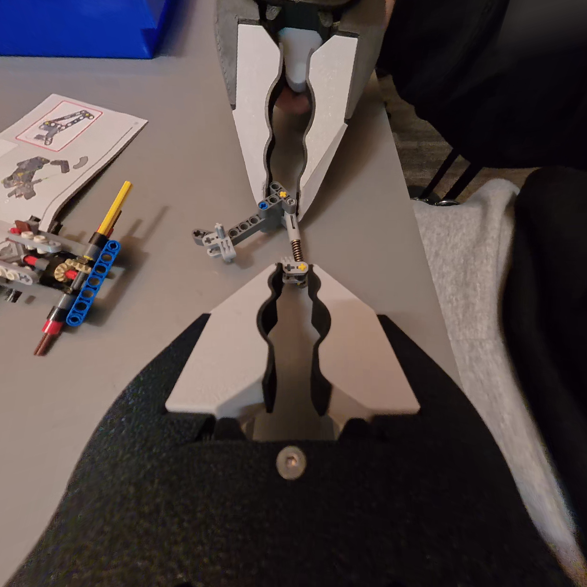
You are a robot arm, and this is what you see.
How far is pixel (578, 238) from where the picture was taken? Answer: 18 centimeters
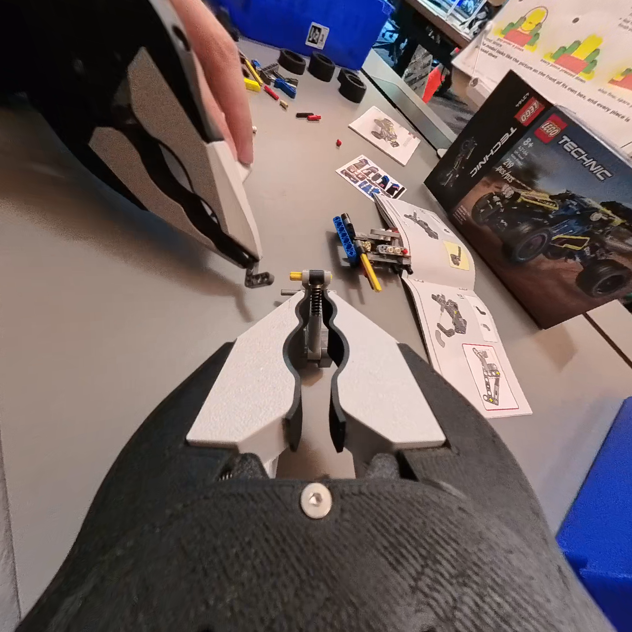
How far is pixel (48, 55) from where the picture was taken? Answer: 12 centimeters
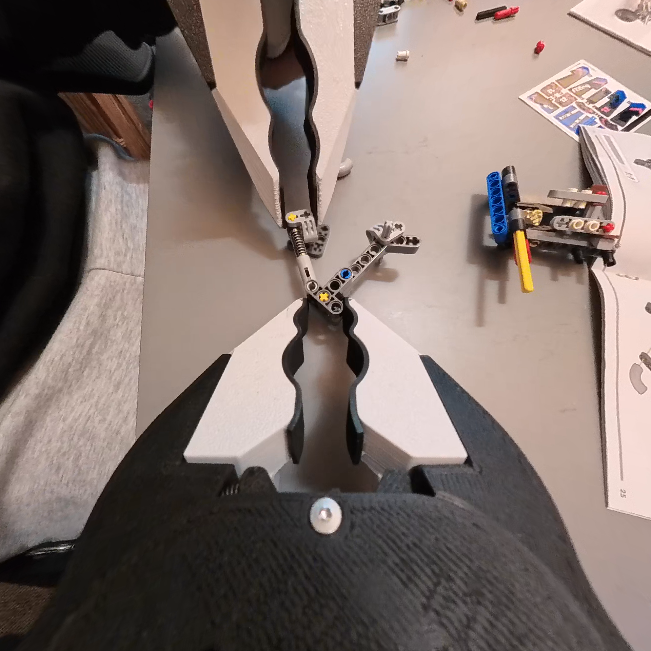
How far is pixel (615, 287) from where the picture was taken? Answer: 16 centimeters
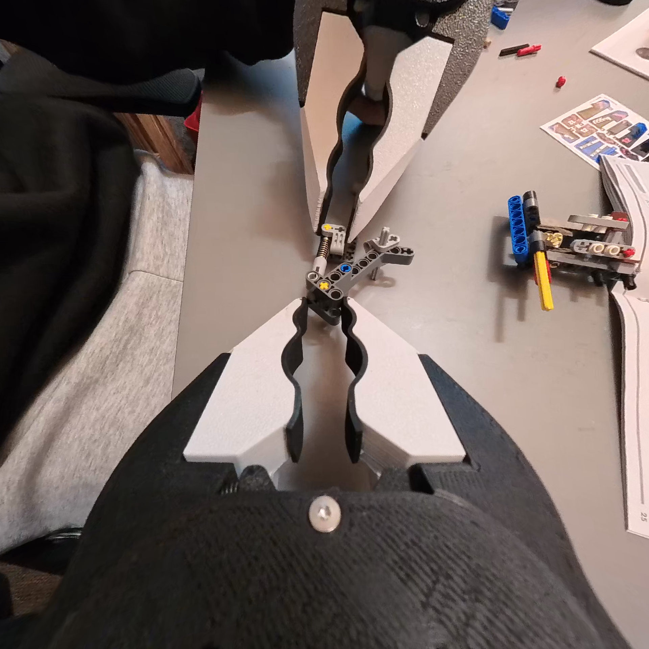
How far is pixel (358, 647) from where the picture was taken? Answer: 4 centimeters
